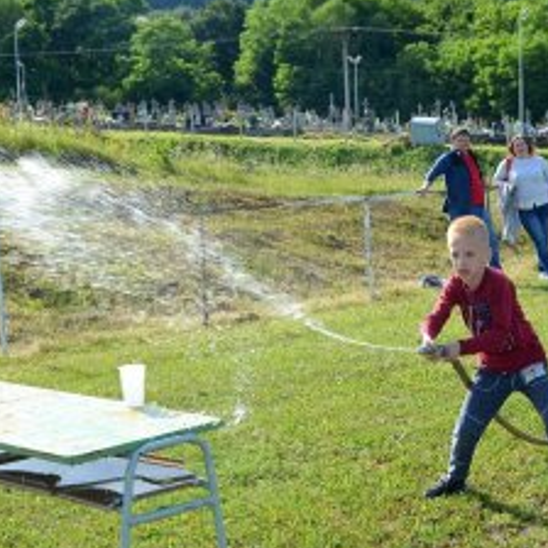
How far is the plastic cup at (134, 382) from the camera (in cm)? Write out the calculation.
Endpoints: (132, 363), (132, 407)
Physical size ≈ 18.0 cm
Apparent size = 407 − 363 = 44 px
Focal length ≈ 1400 px
Depth = focal length × physical size / apparent size = 1400 × 18.0 / 44 = 572.7 cm
